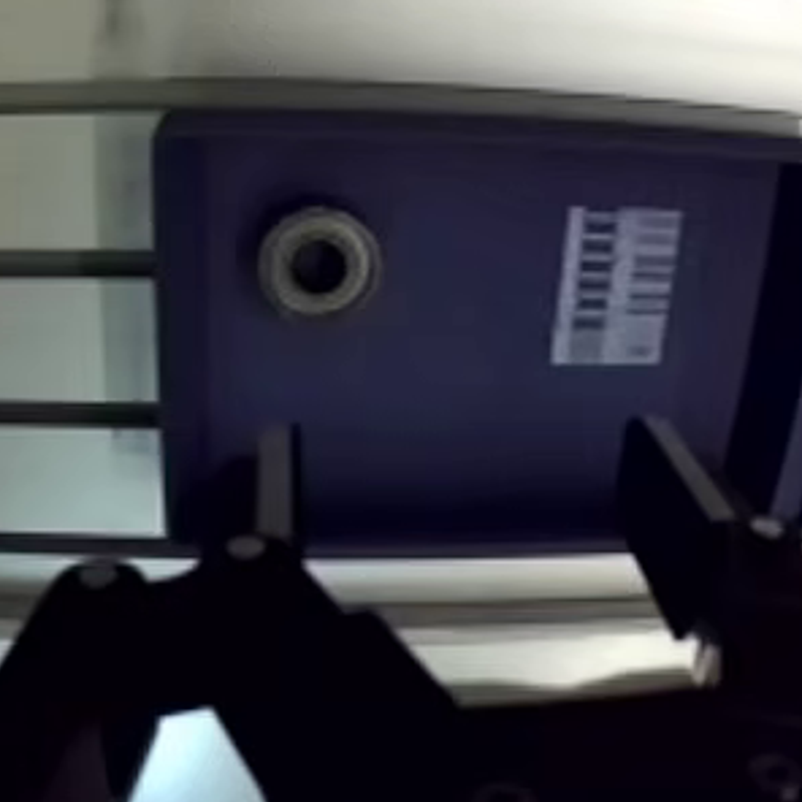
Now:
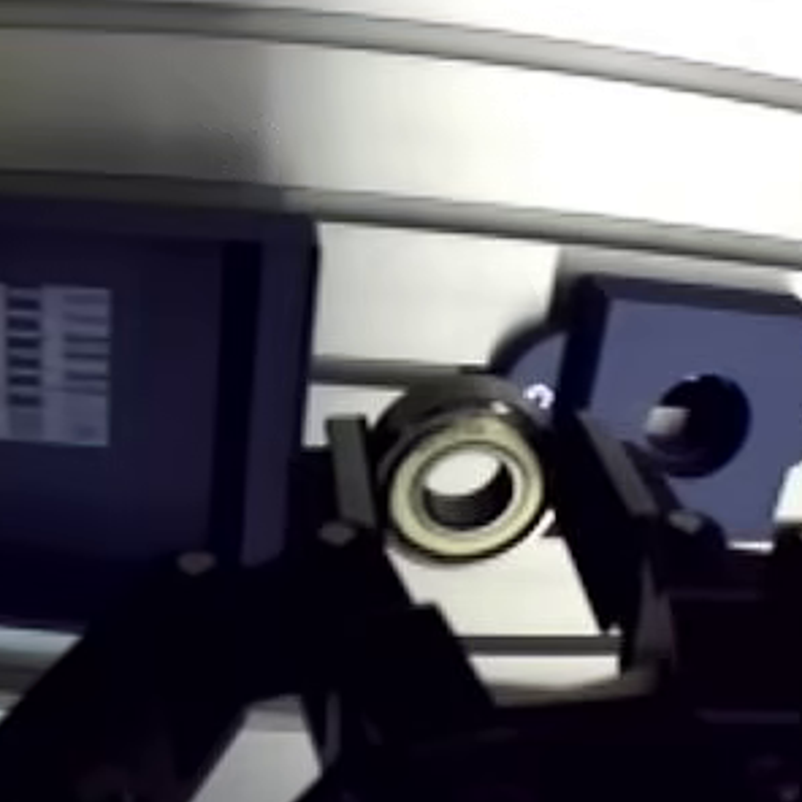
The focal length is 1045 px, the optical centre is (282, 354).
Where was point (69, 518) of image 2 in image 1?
[610, 439]
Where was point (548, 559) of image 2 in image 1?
out of view
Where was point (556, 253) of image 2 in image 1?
out of view
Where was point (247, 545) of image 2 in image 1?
[791, 445]
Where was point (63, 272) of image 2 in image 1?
[643, 195]
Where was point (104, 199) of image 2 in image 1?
[671, 126]
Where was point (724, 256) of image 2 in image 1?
out of view
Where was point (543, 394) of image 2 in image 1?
out of view
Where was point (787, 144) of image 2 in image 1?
out of view
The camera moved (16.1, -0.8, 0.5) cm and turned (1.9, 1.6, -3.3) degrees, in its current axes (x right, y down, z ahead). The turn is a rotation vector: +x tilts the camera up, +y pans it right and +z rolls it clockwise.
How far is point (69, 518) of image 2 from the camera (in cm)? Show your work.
Same point in image 1: (610, 439)
Lens distortion: too large to triangulate
Estimated depth ≈ 32.0 cm
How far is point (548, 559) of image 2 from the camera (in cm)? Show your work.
Same point in image 1: out of view, so can't triangulate
Estimated depth ≈ 33.9 cm
